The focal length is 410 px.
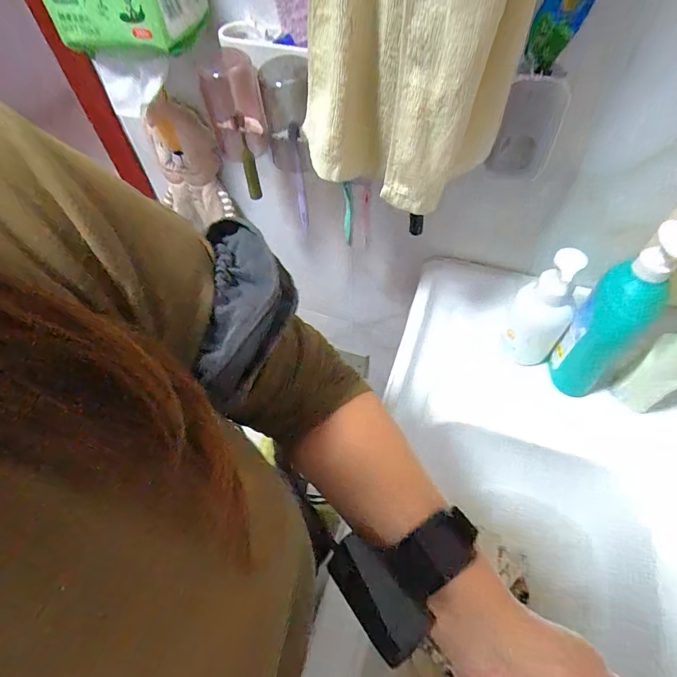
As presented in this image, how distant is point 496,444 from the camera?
0.616 meters

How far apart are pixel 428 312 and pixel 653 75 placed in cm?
39.8

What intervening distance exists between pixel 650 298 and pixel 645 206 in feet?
0.590

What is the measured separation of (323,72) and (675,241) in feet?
1.292

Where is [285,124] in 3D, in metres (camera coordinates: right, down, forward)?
(-0.067, -0.271, 0.521)

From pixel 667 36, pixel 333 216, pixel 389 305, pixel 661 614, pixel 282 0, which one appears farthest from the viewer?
pixel 389 305

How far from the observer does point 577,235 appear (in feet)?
2.106

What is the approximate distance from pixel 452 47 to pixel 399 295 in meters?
0.551

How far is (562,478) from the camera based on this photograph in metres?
0.595

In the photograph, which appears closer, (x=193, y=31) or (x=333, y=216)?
(x=193, y=31)

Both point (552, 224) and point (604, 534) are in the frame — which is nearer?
point (604, 534)

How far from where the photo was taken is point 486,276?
2.218ft

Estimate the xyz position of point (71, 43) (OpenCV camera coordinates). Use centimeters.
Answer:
(-34.0, -37.6, 52.5)

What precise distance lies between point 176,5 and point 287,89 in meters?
0.174

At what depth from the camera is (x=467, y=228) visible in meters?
0.690

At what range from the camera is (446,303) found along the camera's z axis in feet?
2.279

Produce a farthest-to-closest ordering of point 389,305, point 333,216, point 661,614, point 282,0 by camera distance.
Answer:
point 389,305
point 333,216
point 661,614
point 282,0

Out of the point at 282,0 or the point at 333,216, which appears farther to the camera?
the point at 333,216

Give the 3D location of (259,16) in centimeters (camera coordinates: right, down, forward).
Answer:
(-9.6, -39.2, 50.3)

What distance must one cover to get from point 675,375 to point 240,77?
0.657 metres

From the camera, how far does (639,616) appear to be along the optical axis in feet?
1.797

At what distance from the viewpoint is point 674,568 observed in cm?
53.0

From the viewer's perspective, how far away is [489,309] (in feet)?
2.191
